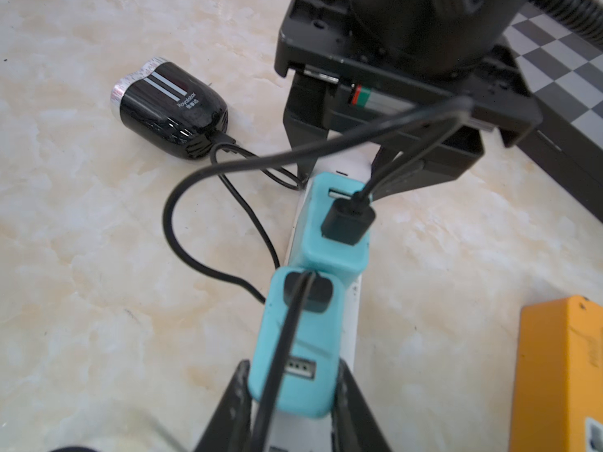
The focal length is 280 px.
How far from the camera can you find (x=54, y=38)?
0.725 ft

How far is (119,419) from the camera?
12.4 centimetres

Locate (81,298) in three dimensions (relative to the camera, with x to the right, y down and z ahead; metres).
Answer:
(-0.118, 0.036, 0.141)

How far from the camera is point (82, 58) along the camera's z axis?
21.7cm

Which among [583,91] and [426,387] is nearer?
[426,387]

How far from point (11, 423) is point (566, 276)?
0.338 m

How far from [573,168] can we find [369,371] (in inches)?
9.62

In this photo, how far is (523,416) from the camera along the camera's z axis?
154 millimetres

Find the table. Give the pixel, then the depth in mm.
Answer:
(31, 243), 148 mm

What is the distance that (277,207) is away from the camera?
0.624 ft

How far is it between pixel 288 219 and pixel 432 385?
12.4 centimetres

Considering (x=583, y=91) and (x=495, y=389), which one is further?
(x=583, y=91)

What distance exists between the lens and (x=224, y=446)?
6.3 centimetres

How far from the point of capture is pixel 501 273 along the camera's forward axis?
201 millimetres

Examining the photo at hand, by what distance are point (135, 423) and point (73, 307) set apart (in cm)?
6.5

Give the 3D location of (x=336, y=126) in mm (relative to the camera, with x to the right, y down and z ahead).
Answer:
(14, -39, 116)

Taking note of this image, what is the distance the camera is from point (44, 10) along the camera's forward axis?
0.769 ft

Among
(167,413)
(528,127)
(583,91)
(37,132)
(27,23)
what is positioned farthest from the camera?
(583,91)
